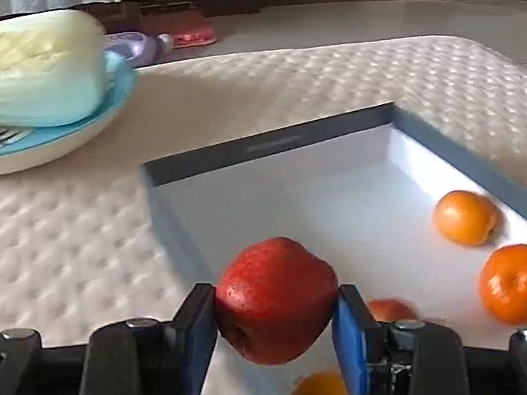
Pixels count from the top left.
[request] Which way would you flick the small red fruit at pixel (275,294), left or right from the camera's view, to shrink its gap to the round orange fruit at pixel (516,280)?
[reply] right
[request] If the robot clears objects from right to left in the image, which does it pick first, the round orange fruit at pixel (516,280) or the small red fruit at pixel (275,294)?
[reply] the round orange fruit
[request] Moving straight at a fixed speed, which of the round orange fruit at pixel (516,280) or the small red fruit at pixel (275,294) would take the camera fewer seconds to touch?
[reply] the small red fruit
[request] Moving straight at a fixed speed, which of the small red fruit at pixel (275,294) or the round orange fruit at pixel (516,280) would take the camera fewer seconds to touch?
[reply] the small red fruit
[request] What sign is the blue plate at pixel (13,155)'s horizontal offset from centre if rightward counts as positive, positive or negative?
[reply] negative
